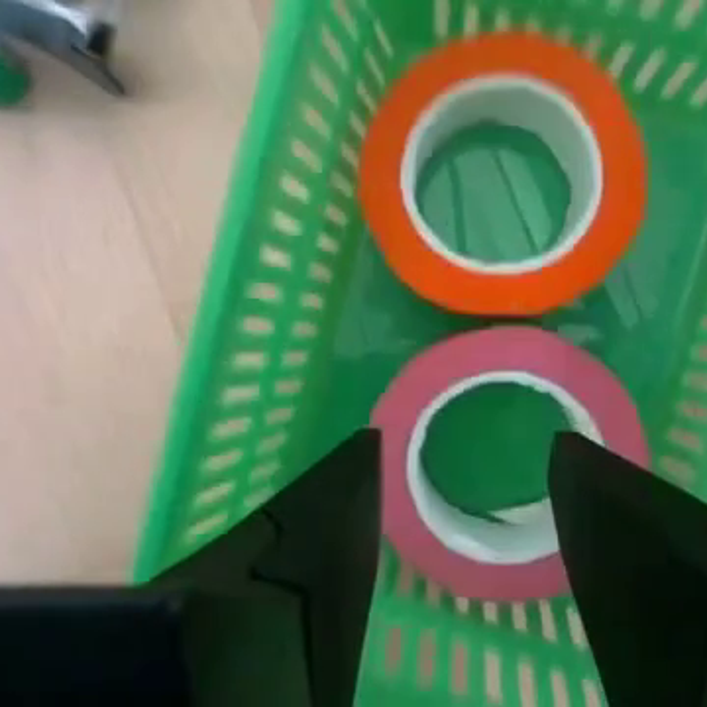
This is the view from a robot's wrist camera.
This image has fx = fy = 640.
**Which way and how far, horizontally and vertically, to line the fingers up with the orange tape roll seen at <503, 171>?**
right 1.1 cm; up 4.2 cm

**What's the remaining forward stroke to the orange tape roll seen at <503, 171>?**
~6.7 cm

